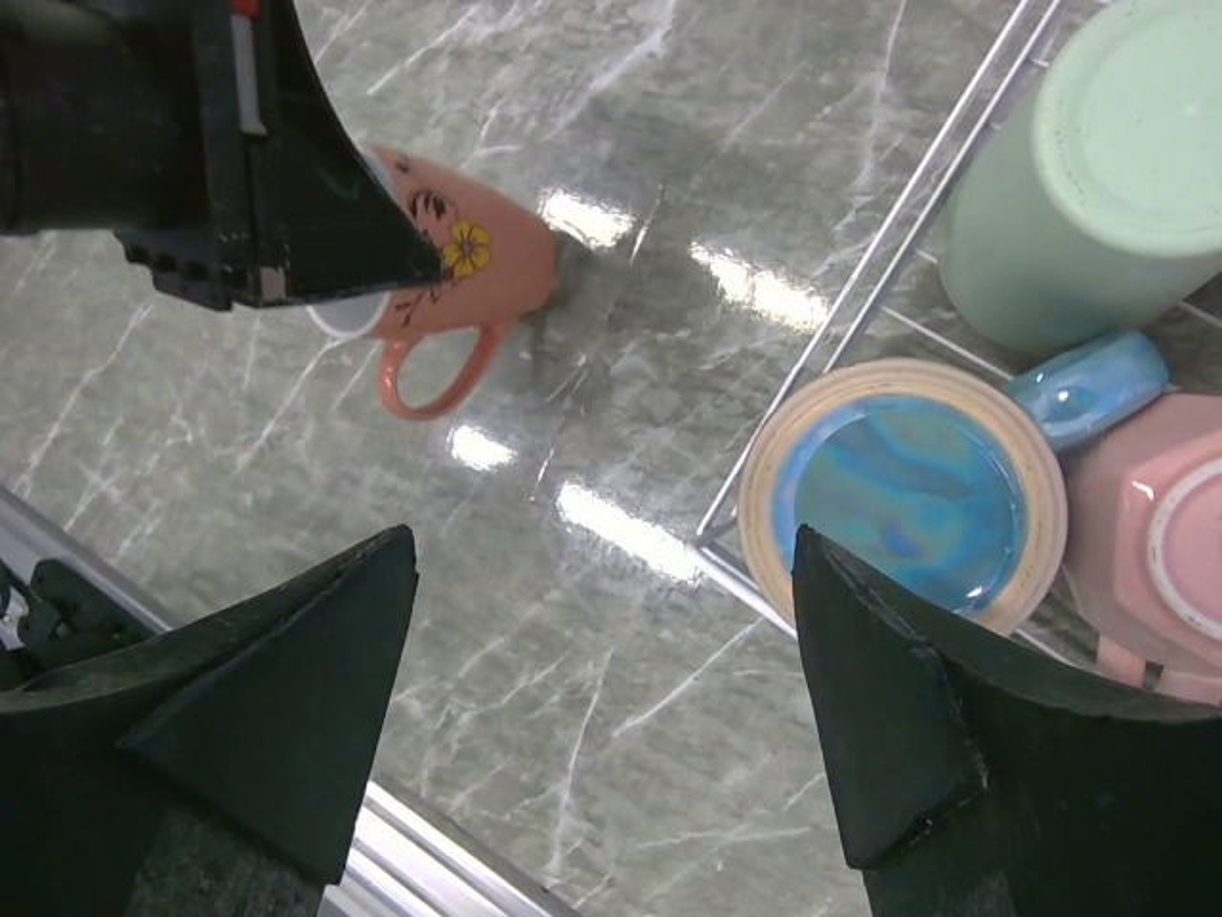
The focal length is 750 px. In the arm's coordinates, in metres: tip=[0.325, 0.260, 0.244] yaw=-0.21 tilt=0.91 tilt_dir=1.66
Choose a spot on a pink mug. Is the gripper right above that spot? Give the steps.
Pink mug: pixel (493, 247)
Spot straight below the gripper: (788, 482)
Offset right in the picture ≈ -0.118 m
Offset up in the picture ≈ 0.107 m
Picture right, in the arm's axes = (cos(yaw), sin(yaw)) = (cos(-0.21), sin(-0.21)) = (0.978, -0.208)
Picture up, in the arm's axes = (-sin(yaw), cos(yaw)) = (0.208, 0.978)
Move = offset right × picture right + offset up × picture up = -0.118 × (0.978, -0.208) + 0.107 × (0.208, 0.978) = (-0.093, 0.129) m
New position = tip + move = (0.325, 0.260) + (-0.093, 0.129) = (0.232, 0.389) m
Distance to move = √((-0.093)² + 0.129²) = 0.159 m
Lined up (within 0.02 m)? 0.159 ≥ 0.02, so no
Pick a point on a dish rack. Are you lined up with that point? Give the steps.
Dish rack: pixel (871, 316)
Spot straight below the gripper: (788, 482)
Offset right in the picture ≈ 0.039 m
Offset up in the picture ≈ 0.078 m
Picture right, in the arm's axes = (cos(yaw), sin(yaw)) = (cos(-0.21), sin(-0.21)) = (0.978, -0.208)
Picture up, in the arm's axes = (-sin(yaw), cos(yaw)) = (0.208, 0.978)
Move = offset right × picture right + offset up × picture up = 0.039 × (0.978, -0.208) + 0.078 × (0.208, 0.978) = (0.054, 0.068) m
New position = tip + move = (0.325, 0.260) + (0.054, 0.068) = (0.379, 0.328) m
Distance to move = √(0.054² + 0.068²) = 0.087 m
Lined up (within 0.02 m)? 0.087 ≥ 0.02, so no
